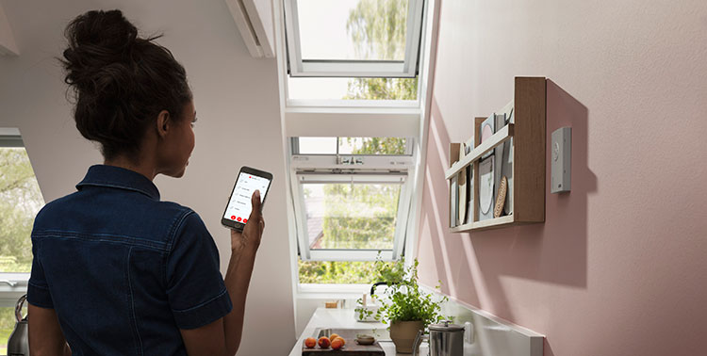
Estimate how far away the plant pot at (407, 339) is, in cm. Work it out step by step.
Endpoints: (389, 330), (424, 330)
True span: about 13.3 cm
Span in pixels = 424 - 389 = 35 px
Focal length: about 590 px
Depth = focal length * true span / span in pixels = 590 * 13.3 / 35 = 224.2 cm
